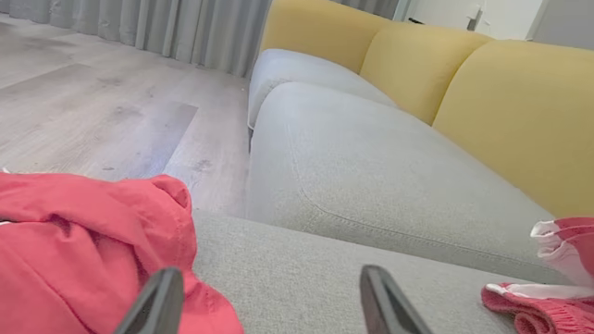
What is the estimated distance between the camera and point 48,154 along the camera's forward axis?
1285mm

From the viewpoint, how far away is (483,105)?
1398 millimetres

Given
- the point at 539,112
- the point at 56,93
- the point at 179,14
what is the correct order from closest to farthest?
the point at 539,112 < the point at 56,93 < the point at 179,14

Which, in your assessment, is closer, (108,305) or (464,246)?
(108,305)

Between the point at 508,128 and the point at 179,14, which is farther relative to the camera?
the point at 179,14

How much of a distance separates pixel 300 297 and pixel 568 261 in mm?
204

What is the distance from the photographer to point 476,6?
2292 millimetres

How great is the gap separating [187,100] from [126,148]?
0.904 m

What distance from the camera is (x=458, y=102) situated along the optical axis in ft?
5.099

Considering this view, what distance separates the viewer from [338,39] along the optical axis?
8.975ft

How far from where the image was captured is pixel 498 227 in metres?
0.690

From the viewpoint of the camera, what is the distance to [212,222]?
1.275 ft

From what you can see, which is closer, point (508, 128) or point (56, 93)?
point (508, 128)

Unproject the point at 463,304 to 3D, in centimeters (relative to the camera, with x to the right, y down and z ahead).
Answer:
(13.5, 11.2, 36.2)

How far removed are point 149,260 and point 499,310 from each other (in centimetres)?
28.0

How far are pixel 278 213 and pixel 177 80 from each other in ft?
7.540

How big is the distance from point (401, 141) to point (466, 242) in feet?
1.422

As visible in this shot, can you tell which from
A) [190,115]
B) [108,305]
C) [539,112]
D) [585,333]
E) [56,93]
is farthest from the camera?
[190,115]

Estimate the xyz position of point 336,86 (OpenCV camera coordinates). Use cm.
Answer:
(14.3, -28.9, 175.5)

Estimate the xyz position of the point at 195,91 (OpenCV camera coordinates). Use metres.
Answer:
(-0.571, -0.421, 2.628)

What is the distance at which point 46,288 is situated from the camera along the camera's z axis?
0.182 meters

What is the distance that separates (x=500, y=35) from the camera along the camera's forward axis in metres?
2.015

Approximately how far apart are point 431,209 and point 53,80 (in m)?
1.897
